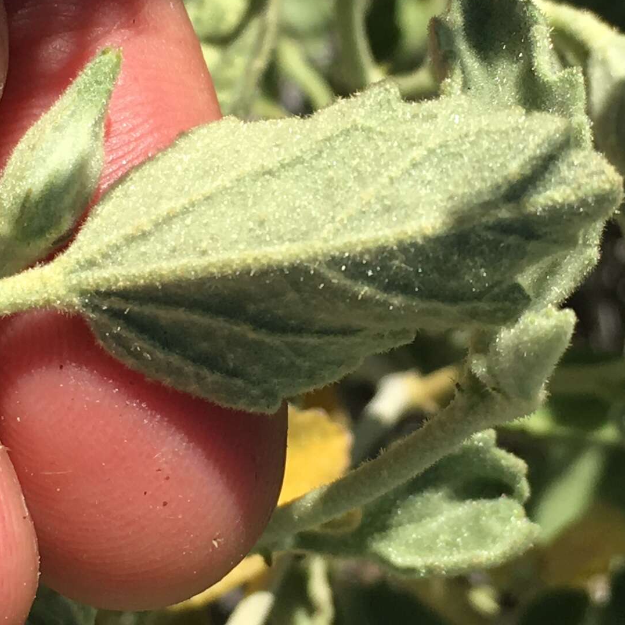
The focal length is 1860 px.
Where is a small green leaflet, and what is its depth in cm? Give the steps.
Position in the image: (349, 226)
Edges: (93, 321), (587, 136)
Apparent size = √((587 - 93)² + (321 - 136)²) = 528 px
Real size ≈ 2.5 cm
Depth = focal length × real size / apparent size = 1860 × 2.5 / 528 = 8.8 cm
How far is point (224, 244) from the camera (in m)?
0.087
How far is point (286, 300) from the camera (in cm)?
8.8
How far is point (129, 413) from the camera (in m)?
0.096
